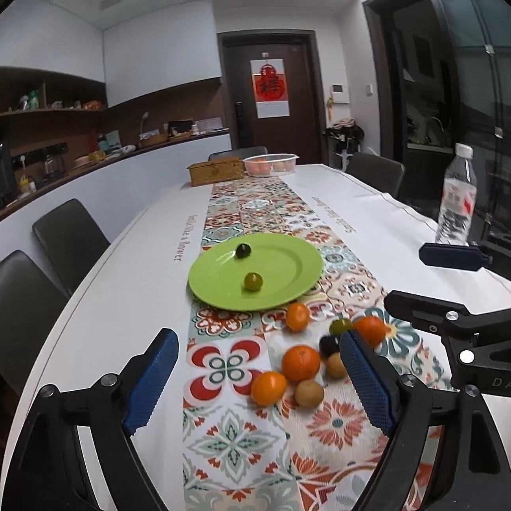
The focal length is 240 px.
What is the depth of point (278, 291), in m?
0.351
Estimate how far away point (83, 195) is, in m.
1.064
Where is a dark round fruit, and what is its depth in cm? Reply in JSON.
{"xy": [328, 343], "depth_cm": 24.5}
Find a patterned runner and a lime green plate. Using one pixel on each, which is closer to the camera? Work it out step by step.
Patterned runner: pixel (284, 456), depth ~ 16.4 cm
Lime green plate: pixel (289, 265), depth ~ 40.8 cm
Compare the depths: 16.4 < 40.8
Closer: patterned runner
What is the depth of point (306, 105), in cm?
210.5
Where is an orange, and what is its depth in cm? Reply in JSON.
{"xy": [302, 361], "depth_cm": 21.9}
